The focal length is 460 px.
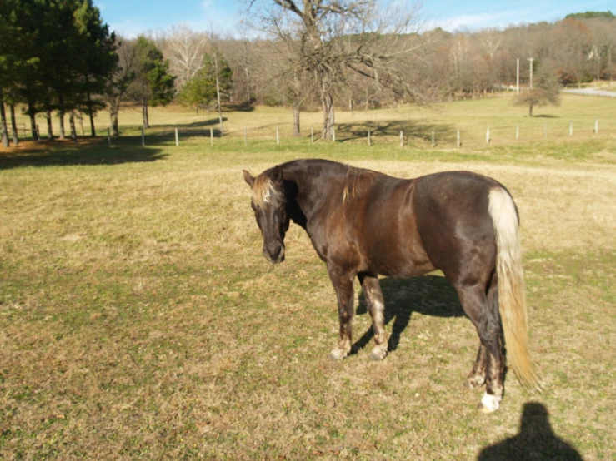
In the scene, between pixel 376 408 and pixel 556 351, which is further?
pixel 556 351

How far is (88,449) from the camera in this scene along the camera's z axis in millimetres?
3547

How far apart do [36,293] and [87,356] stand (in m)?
2.68

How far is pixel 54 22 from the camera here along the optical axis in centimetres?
2884

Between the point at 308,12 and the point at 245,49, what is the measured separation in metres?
45.6

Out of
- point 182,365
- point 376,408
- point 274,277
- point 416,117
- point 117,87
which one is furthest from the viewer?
point 416,117

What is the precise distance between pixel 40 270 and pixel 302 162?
5.85 metres

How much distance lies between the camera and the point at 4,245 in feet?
30.5

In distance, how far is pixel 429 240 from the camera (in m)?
4.04

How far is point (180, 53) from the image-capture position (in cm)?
7838

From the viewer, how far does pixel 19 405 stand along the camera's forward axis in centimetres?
412

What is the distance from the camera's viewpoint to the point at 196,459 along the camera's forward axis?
11.3 ft

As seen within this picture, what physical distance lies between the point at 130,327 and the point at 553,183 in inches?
524

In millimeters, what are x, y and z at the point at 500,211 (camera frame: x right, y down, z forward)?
(1522, -148, 3615)

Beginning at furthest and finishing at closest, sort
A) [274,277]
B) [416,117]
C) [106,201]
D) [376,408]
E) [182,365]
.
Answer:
[416,117]
[106,201]
[274,277]
[182,365]
[376,408]

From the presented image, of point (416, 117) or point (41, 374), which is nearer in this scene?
point (41, 374)

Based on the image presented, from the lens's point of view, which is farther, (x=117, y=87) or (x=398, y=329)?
(x=117, y=87)

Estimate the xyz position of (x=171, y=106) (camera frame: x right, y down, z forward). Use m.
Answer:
(-21.63, -19.59, 72.38)

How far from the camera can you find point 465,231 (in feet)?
12.5

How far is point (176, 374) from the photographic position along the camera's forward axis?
464 cm

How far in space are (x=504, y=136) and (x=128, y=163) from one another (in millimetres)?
26454

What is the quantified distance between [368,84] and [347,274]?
2734 cm

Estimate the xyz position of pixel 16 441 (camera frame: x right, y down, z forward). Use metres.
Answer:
(-2.33, 1.69, 3.65)
